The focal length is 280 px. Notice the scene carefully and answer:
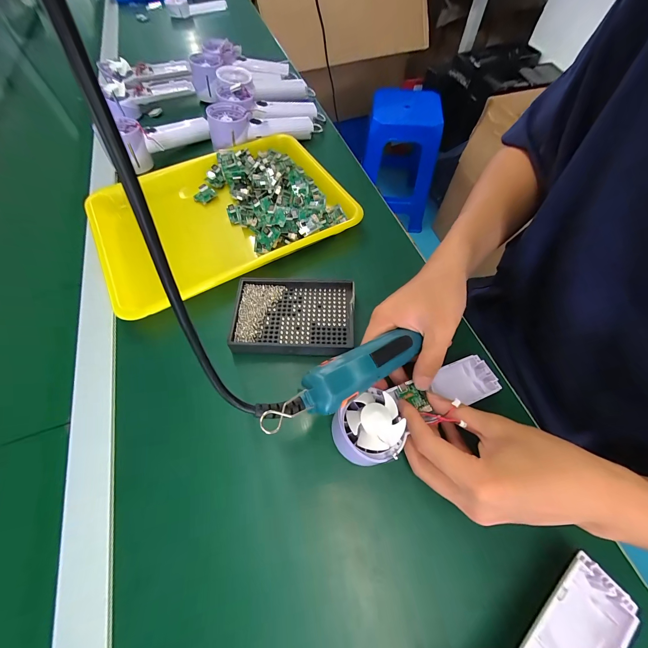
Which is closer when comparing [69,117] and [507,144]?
[507,144]

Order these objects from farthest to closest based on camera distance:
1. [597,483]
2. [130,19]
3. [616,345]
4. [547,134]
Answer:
[130,19]
[547,134]
[616,345]
[597,483]

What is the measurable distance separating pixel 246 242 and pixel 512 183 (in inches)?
13.13

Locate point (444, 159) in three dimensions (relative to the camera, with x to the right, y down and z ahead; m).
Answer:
(0.508, -0.696, 1.182)

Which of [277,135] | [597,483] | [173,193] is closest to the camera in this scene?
[597,483]

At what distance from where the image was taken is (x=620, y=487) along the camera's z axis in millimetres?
183

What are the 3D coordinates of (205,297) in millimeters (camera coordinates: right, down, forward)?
(-144, -32, 341)

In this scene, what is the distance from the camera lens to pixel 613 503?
0.184 m

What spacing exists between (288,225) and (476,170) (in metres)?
1.039

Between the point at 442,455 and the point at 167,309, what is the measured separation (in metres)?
0.317

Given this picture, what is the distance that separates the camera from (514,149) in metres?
0.324

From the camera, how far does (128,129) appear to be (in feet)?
1.410

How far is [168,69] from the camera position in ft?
1.852

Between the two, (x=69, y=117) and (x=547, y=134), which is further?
(x=69, y=117)

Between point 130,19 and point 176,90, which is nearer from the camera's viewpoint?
point 176,90

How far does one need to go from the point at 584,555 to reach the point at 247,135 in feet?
2.068

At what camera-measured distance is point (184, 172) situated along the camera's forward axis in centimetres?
43.5

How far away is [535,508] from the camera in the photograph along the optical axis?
0.190 m

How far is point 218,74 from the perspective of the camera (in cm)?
48.9

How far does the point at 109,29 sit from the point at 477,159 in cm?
124.3

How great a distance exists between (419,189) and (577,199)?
1132mm

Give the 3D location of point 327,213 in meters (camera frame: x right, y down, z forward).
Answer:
(0.004, -0.160, 0.406)

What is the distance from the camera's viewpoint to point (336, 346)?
301 millimetres
